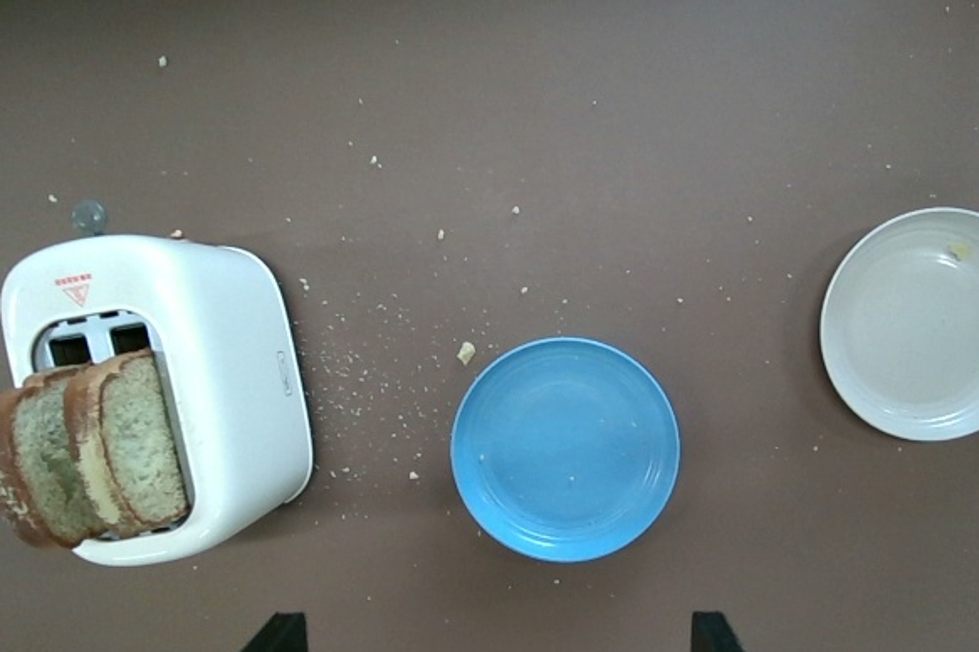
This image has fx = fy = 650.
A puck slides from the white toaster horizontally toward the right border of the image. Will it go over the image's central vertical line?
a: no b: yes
b: yes
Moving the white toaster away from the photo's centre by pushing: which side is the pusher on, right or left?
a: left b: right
b: right
